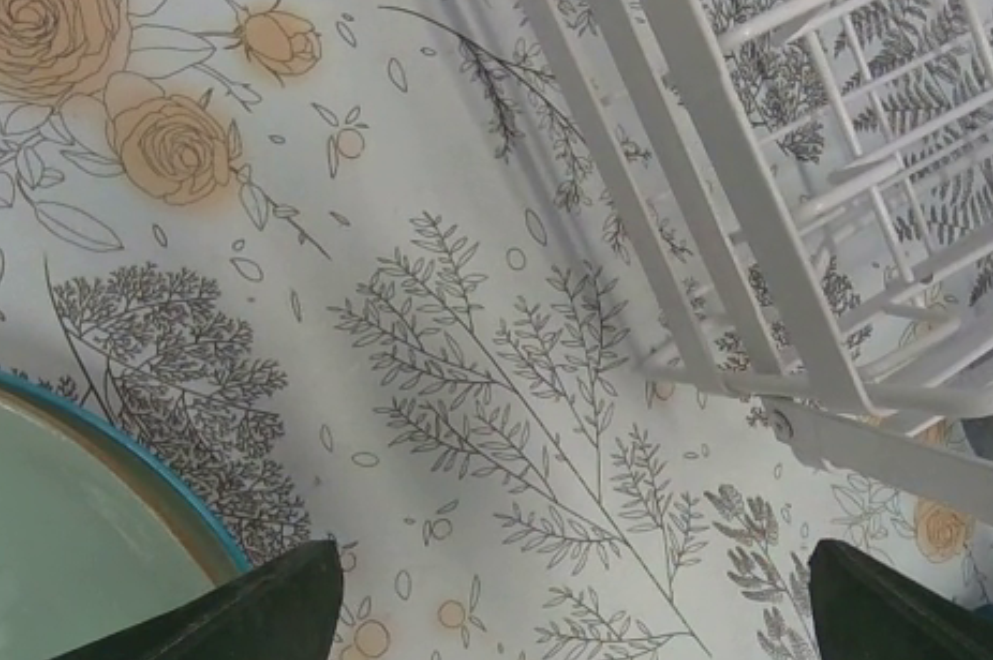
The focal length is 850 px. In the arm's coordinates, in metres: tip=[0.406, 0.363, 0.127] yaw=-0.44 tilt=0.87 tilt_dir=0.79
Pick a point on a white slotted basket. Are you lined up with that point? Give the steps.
White slotted basket: pixel (773, 228)
Where the gripper would land if lowered straight down: (442, 496)
Error right in the image ≈ 0.038 m
Error up in the image ≈ 0.060 m
Image right, in the arm's axes = (cos(yaw), sin(yaw)) = (cos(-0.44), sin(-0.44)) = (0.905, -0.426)
Image up, in the arm's axes = (-sin(yaw), cos(yaw)) = (0.426, 0.905)
Move = error right × image right + error up × image up = 0.038 × (0.905, -0.426) + 0.060 × (0.426, 0.905) = (0.060, 0.038) m
Goal = tip + move = (0.406, 0.363) + (0.060, 0.038) = (0.466, 0.401) m
Length of the move = √(0.060² + 0.038²) = 0.071 m
Lined up (within 0.02 m)? 0.071 ≥ 0.02, so no
